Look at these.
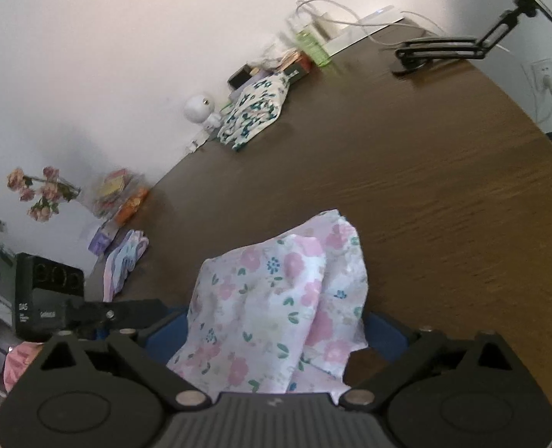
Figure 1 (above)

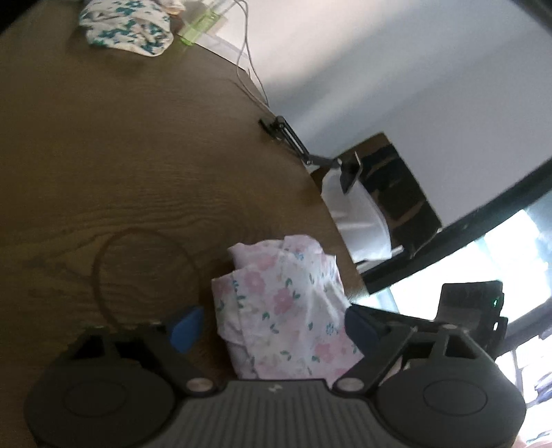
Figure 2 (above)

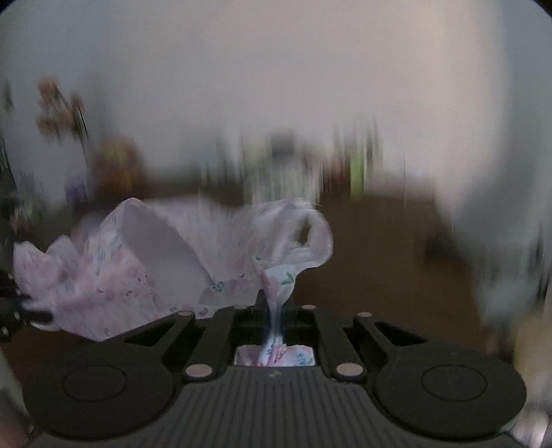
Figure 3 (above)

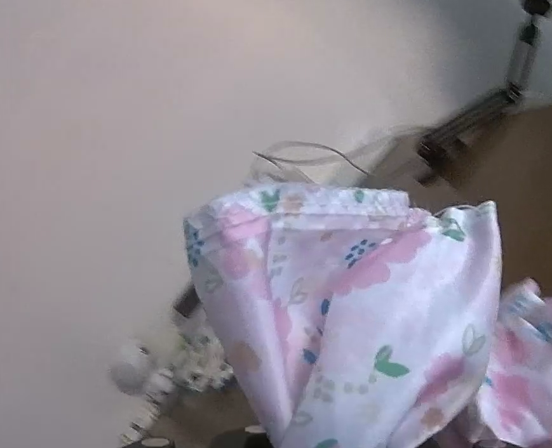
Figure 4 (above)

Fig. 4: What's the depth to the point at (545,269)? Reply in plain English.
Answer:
It's 7.3 in away.
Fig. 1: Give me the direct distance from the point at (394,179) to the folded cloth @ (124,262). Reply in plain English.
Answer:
Around 22.3 in.
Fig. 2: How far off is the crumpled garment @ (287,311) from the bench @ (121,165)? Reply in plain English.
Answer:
Best guess: 6.2 in.
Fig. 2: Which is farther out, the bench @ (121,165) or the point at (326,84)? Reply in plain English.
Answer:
The point at (326,84) is the more distant one.
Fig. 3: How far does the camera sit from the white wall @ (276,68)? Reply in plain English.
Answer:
The depth is 23.9 in.
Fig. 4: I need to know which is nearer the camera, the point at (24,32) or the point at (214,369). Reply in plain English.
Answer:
the point at (214,369)
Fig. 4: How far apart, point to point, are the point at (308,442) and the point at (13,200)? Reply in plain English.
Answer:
That's roughly 33.0 in.
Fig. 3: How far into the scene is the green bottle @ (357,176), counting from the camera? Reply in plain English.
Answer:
The camera is 23.7 in from the green bottle @ (357,176).
